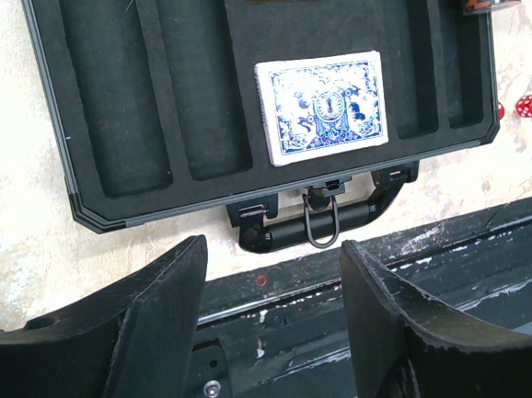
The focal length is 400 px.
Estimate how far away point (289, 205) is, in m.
0.315
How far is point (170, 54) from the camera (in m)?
0.256
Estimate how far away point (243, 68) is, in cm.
25.5
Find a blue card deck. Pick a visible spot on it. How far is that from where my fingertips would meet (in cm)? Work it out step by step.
Where the fingertips would meet: pixel (273, 245), depth ≈ 14.8 cm
Blue card deck: pixel (321, 92), depth ≈ 26.9 cm
Forward = object depth - fingertip depth = 26.9 - 14.8 = 12.1 cm
Right of the fingertips ≈ 2.6 cm
Down from the fingertips ≈ -8.3 cm
Straight-line distance = √(forward² + right² + down²) = √(12.1² + 2.6² + (-8.3)²) = 14.9 cm
